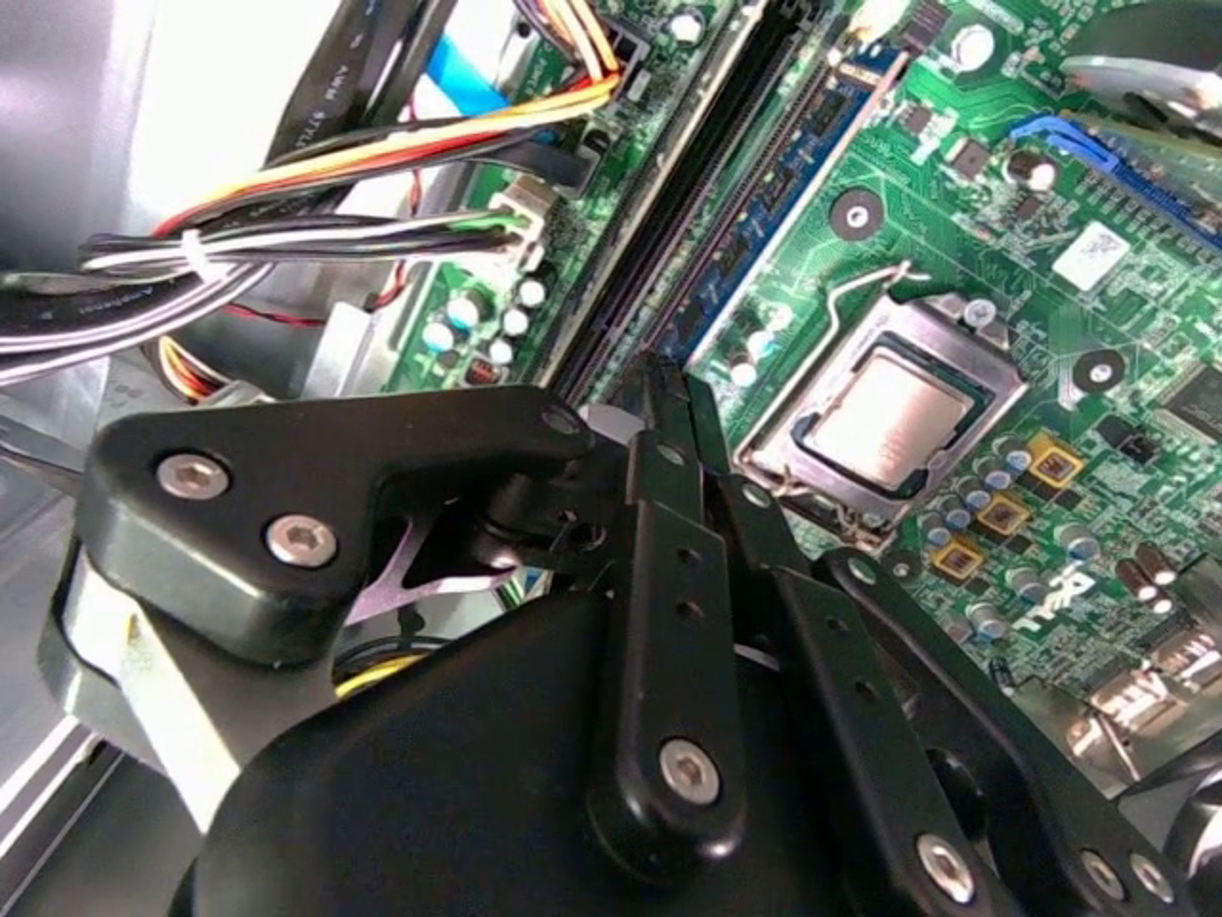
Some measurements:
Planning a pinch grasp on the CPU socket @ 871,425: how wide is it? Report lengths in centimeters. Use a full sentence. The span of the CPU socket @ 871,425 from edge to edge is 6.5 centimeters.
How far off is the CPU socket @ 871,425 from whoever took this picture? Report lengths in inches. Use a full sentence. In this image, the depth of the CPU socket @ 871,425 is roughly 7.7 inches.
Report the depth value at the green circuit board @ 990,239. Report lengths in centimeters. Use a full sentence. The distance from the camera to the green circuit board @ 990,239 is 17.4 centimeters.
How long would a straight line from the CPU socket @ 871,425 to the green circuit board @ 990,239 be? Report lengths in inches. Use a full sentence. As the crow flies, the CPU socket @ 871,425 to the green circuit board @ 990,239 is 2.0 inches.
